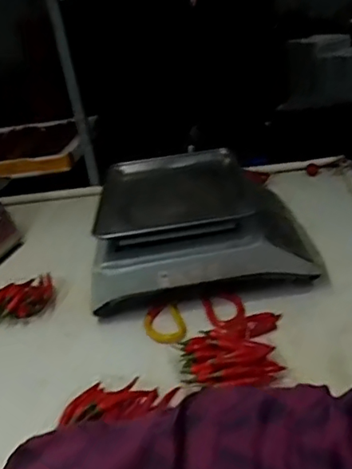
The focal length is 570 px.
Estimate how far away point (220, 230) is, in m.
0.892
